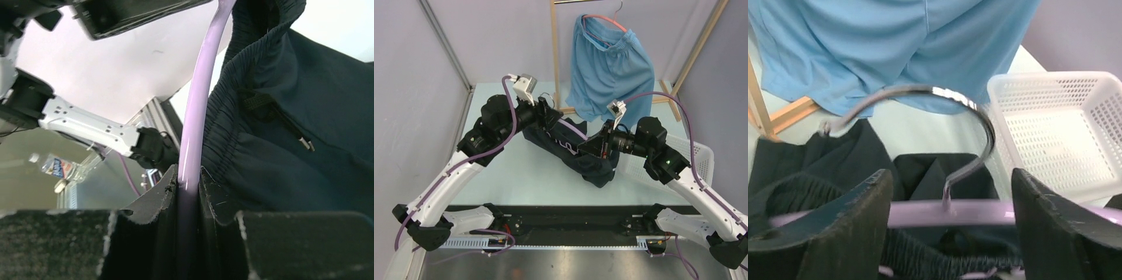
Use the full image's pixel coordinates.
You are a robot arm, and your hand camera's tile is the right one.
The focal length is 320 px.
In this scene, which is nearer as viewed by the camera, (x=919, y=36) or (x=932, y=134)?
(x=919, y=36)

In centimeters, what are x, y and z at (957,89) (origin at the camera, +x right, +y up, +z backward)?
(4.4, 9.7, -61.3)

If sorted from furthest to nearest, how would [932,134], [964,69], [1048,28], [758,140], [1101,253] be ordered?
[1048,28] > [932,134] > [964,69] > [758,140] > [1101,253]

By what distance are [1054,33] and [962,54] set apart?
0.392 m

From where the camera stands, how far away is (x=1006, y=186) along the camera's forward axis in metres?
0.598

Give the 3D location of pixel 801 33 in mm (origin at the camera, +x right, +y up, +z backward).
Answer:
(-224, 180, -544)

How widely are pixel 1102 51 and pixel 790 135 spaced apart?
2.269 ft

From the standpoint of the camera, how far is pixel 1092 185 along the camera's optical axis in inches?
25.30

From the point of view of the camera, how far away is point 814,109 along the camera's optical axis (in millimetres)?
568

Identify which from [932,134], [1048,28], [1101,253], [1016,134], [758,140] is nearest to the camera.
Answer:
[1101,253]

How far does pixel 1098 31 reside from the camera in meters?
0.708

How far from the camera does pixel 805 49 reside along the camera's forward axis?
567 mm

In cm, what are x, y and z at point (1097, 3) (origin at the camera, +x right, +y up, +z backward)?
(36.3, 30.6, -68.3)

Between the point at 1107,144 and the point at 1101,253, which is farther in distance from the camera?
the point at 1107,144

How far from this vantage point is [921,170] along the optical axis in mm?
553

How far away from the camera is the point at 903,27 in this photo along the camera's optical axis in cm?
49.7

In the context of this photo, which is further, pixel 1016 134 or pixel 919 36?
pixel 1016 134

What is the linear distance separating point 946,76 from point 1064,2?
39.1cm

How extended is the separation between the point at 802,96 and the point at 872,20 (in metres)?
0.189

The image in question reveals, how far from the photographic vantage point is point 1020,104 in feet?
2.204

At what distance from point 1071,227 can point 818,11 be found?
517mm

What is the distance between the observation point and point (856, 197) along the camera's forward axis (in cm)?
10.8

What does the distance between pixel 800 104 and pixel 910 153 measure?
200 mm
